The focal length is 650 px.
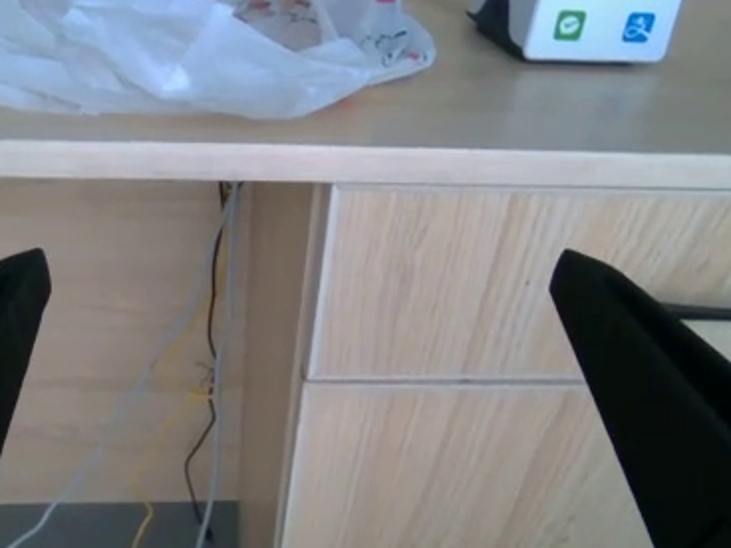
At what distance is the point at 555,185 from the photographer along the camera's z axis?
34.4cm

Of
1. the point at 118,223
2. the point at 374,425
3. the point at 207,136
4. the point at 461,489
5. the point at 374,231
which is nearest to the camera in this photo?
the point at 207,136

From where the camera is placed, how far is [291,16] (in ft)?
1.473

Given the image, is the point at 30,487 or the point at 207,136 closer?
the point at 207,136

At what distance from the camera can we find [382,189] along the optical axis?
32.7 cm

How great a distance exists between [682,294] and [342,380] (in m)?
0.204

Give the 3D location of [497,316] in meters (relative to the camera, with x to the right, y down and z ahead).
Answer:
(0.075, 0.026, 0.393)

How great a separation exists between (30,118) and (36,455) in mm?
956

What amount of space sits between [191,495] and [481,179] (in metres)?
1.031

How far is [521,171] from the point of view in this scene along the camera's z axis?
0.332 m

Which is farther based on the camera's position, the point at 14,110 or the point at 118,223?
the point at 118,223

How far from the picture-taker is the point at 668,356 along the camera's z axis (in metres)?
0.109

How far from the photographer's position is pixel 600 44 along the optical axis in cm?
45.1

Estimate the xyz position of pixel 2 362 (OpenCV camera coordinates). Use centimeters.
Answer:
(-6.0, 1.5, 9.7)

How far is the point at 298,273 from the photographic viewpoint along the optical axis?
38.0 cm

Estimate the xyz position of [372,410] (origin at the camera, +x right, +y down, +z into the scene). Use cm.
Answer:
(0.3, 9.0, 42.4)

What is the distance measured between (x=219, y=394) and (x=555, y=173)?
0.780 meters

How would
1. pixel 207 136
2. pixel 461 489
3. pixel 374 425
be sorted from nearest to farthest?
pixel 207 136, pixel 374 425, pixel 461 489

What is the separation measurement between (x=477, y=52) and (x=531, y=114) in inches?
4.21

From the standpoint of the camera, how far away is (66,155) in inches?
11.10

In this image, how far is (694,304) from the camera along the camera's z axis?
0.413 metres

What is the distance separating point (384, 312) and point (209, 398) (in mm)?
716

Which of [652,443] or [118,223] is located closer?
[652,443]
